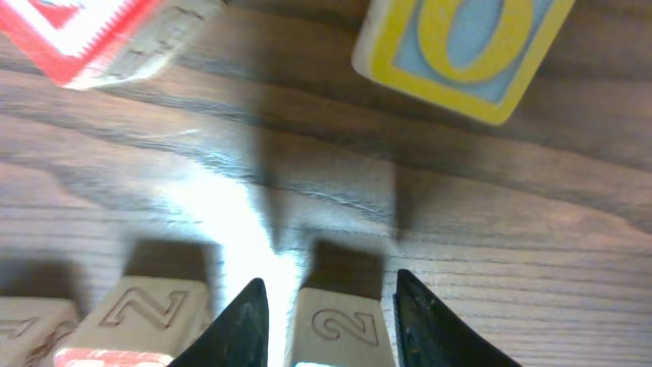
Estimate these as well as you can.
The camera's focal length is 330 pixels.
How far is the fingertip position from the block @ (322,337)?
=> The gap is 1.2 cm.
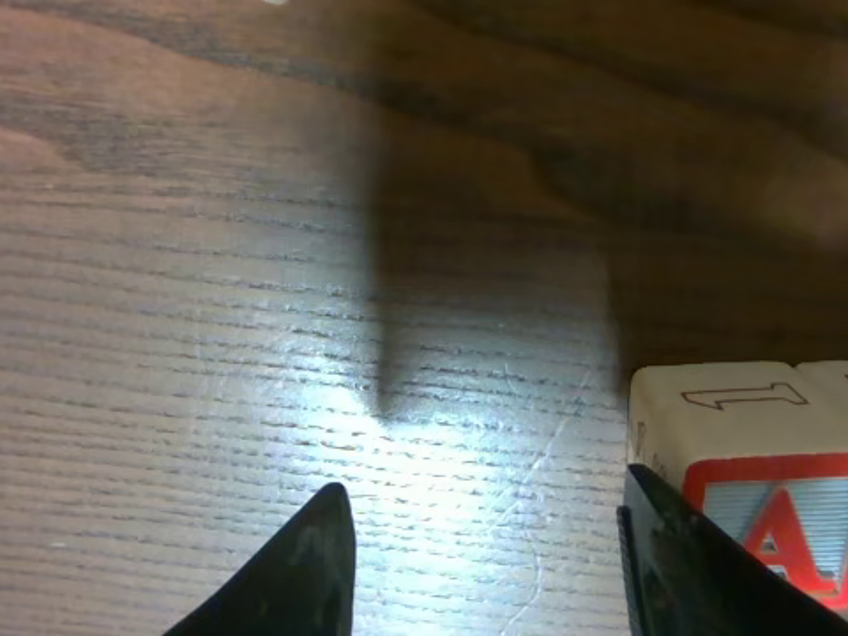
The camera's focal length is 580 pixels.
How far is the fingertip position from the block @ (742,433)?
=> The gap is 4.5 cm.
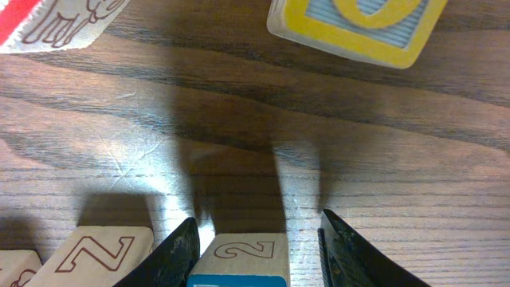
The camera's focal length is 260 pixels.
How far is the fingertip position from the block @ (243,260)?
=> The gap is 1.4 cm.
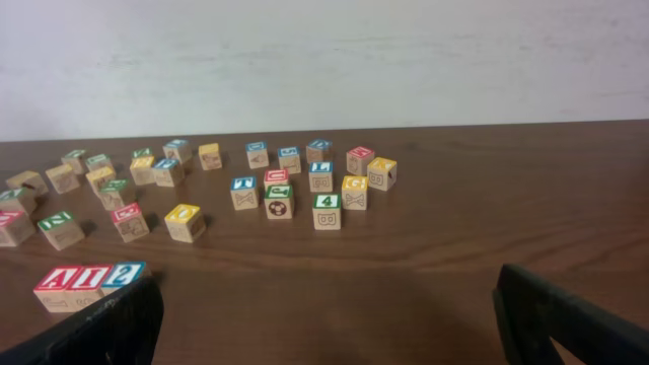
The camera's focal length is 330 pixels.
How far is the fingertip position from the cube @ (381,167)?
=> The gap is 34.6 cm.
